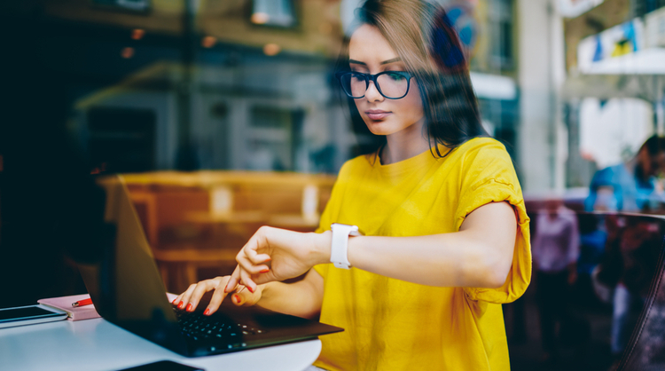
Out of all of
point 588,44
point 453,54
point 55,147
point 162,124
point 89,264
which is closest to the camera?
point 89,264

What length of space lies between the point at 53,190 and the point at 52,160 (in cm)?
32

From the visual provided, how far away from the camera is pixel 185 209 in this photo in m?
3.85

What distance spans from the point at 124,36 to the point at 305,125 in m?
3.10

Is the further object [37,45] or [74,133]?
[37,45]

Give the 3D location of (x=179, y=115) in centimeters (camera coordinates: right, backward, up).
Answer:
(-231, -676, 105)

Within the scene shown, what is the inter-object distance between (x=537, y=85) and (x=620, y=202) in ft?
9.80

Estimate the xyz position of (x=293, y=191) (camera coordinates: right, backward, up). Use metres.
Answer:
(-0.34, -3.93, -0.05)

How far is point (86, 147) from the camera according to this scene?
8.54 feet

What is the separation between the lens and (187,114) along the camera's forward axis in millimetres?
6832

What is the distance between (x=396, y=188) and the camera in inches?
36.9

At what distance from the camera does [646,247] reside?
113cm

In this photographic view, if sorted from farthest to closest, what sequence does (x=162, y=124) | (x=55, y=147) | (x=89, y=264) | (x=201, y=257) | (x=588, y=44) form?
(x=162, y=124)
(x=588, y=44)
(x=201, y=257)
(x=55, y=147)
(x=89, y=264)

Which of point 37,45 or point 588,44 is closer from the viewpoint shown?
point 37,45

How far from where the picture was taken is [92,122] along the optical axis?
491 cm

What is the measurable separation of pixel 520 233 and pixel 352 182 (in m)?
0.43

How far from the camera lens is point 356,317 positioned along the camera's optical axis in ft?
3.14

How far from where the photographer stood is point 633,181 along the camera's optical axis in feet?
9.78

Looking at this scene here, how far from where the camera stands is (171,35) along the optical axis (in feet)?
20.2

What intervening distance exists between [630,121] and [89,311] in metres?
4.43

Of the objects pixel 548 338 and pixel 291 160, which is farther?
pixel 291 160

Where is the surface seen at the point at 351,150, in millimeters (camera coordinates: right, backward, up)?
(50, -1180, 92)

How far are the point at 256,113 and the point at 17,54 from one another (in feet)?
18.1
